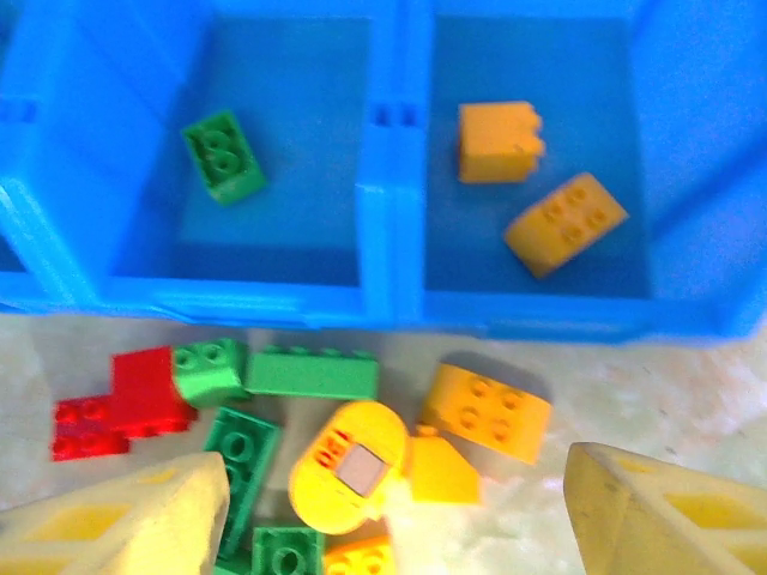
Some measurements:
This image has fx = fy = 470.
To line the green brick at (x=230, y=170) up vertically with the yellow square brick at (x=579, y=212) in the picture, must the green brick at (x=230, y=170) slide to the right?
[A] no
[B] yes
B
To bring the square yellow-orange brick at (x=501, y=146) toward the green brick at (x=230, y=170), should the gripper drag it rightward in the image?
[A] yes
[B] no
B
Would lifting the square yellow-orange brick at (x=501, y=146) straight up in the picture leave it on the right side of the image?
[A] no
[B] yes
B
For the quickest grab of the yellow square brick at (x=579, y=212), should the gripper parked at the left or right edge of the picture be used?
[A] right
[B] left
A
